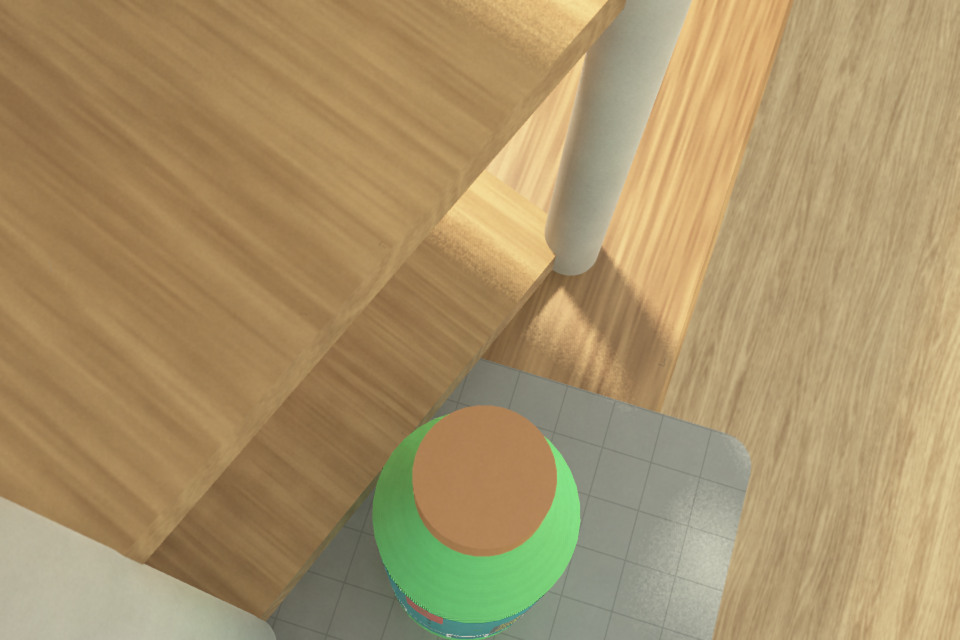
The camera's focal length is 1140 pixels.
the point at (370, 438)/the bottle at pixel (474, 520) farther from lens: the point at (370, 438)
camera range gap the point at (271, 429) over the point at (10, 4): 14 cm
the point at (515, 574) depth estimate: 26 cm
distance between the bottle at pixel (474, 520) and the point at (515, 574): 3 cm
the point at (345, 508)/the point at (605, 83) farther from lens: the point at (345, 508)
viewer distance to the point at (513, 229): 41 cm
